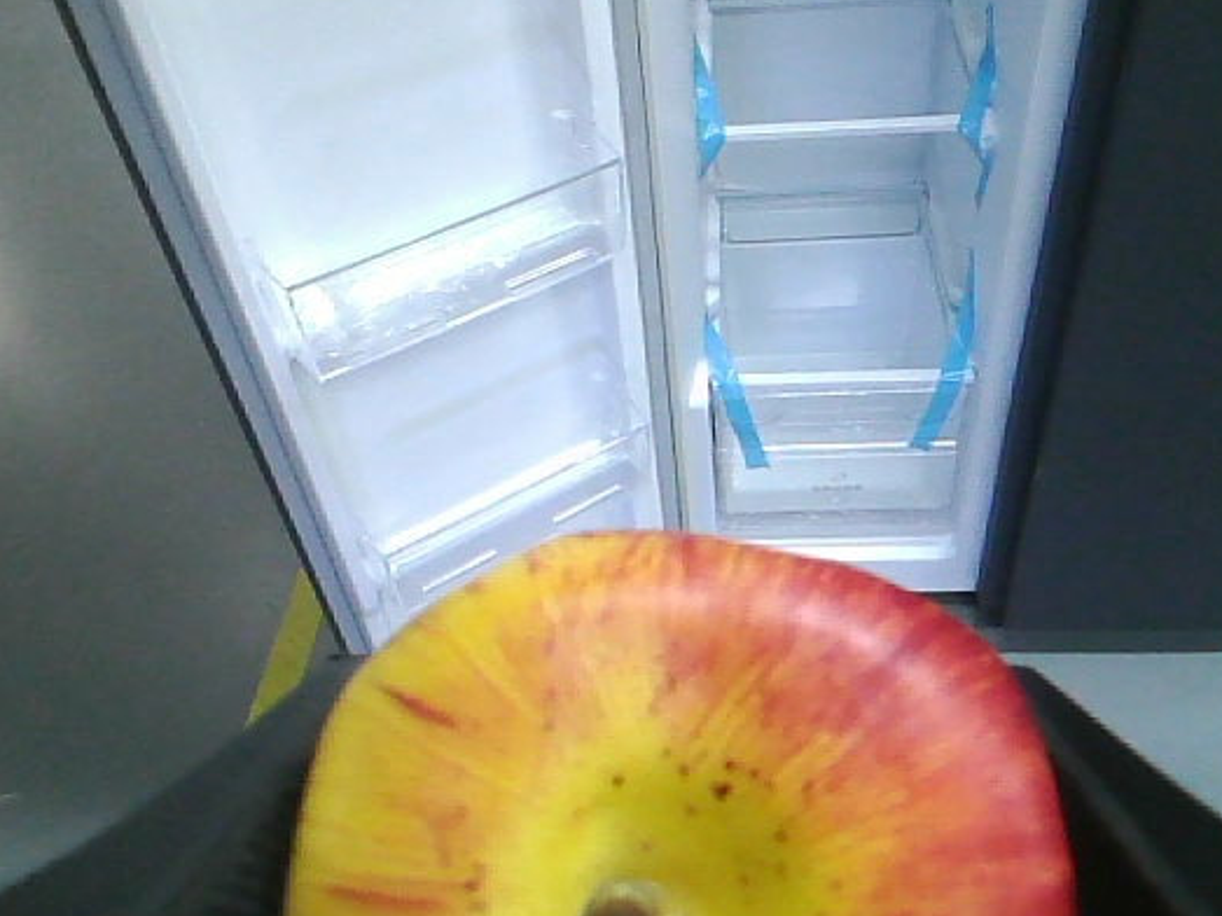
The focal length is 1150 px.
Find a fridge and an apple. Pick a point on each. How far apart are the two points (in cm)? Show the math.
Fridge: at (561, 230), depth ≈ 93.0 cm
Apple: at (676, 795), depth ≈ 9.0 cm
Difference in the image plane ≈ 23.2 cm
Depth difference = 93.0 − 9.0 = 84.0 cm
Straight-line distance = √(difference in the image plane² + depth difference²) = √(23.2² + 84.0²) = 87.1 cm
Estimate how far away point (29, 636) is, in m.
1.575
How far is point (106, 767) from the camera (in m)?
1.417
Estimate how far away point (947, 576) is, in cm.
147.2
